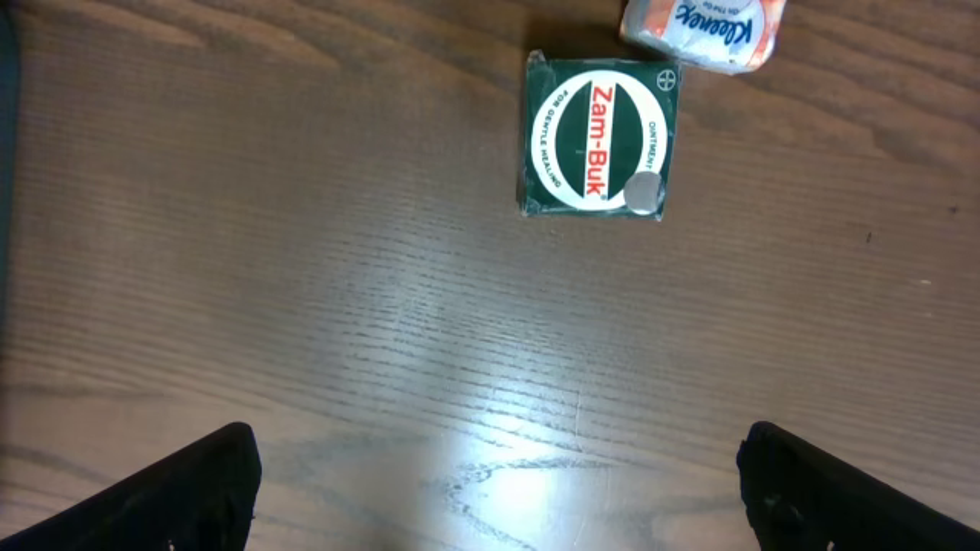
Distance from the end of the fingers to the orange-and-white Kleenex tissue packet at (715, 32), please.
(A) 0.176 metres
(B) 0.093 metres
A

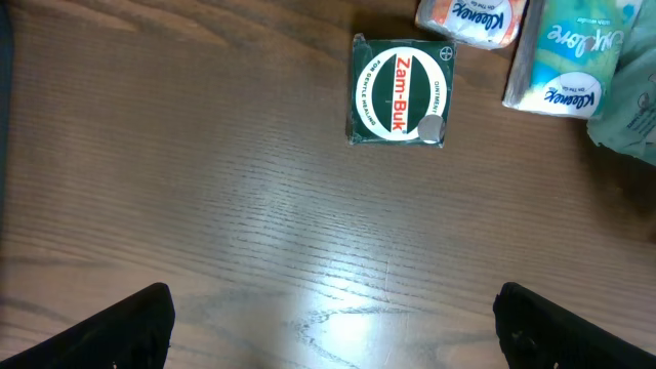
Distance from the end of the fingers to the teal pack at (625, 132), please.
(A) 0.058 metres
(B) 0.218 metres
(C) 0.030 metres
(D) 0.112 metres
B

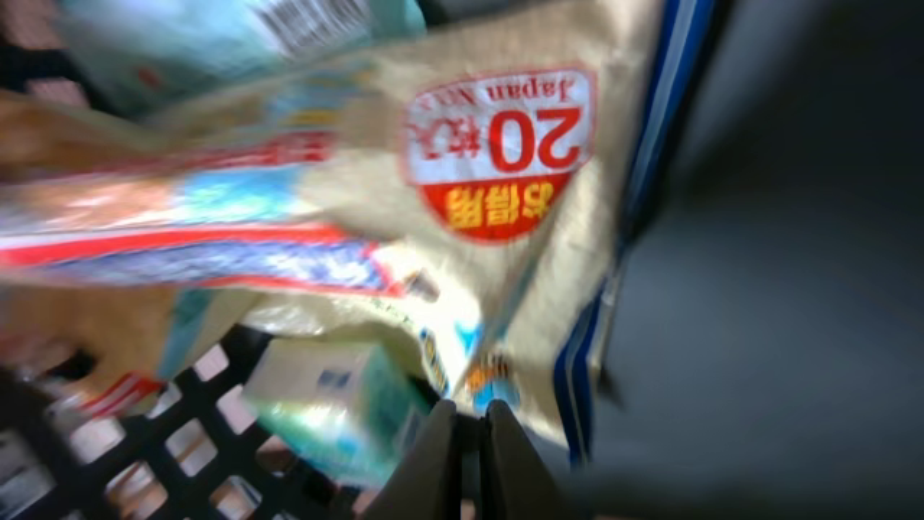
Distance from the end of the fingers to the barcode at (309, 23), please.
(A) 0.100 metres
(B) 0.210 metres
A

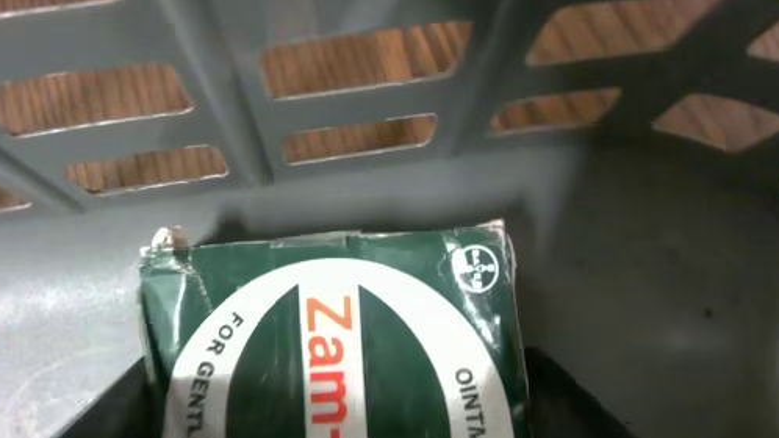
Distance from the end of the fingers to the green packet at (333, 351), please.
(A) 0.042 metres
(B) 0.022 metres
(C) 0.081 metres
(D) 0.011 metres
B

